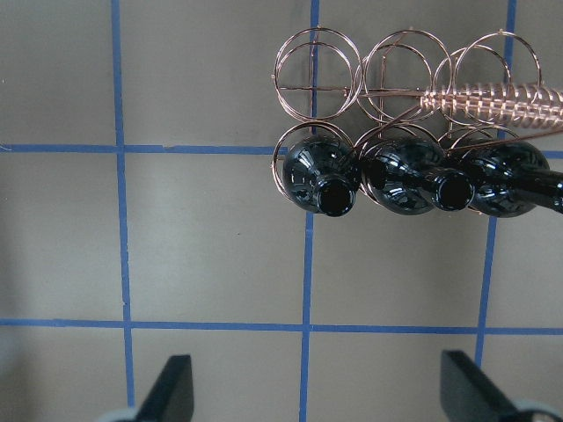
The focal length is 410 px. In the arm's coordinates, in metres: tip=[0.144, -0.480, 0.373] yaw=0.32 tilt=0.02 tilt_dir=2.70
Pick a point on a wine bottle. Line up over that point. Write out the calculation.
Wine bottle: pixel (321, 176)
Spot straight below the gripper: (296, 226)
Gap right in the picture ≈ 0.016 m
Gap up in the picture ≈ 0.068 m
Picture right, in the arm's axes = (cos(yaw), sin(yaw)) = (cos(0.32), sin(0.32)) = (0.949, 0.315)
Picture up, in the arm's axes = (-sin(yaw), cos(yaw)) = (-0.315, 0.949)
Move = gap right × picture right + gap up × picture up = 0.016 × (0.949, 0.315) + 0.068 × (-0.315, 0.949) = (-0.006, 0.070) m
New position = tip + move = (0.144, -0.480) + (-0.006, 0.070) = (0.138, -0.410) m
Length of the move = √((-0.006)² + 0.070²) = 0.070 m
Lined up before the move (within 0.02 m)? 0.070 ≥ 0.02, so no
